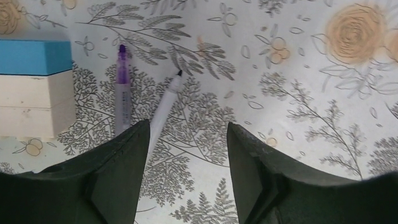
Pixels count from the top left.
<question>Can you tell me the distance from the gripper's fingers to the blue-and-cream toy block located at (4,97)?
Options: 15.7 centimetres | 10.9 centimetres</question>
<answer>10.9 centimetres</answer>
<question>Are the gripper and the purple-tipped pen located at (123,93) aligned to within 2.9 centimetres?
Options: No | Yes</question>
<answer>No</answer>
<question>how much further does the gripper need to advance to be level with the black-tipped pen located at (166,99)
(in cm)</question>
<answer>2.6 centimetres.</answer>
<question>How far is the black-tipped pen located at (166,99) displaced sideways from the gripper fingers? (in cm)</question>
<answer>1.4 centimetres to the left.</answer>
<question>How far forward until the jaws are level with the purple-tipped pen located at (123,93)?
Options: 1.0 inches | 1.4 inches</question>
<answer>1.0 inches</answer>
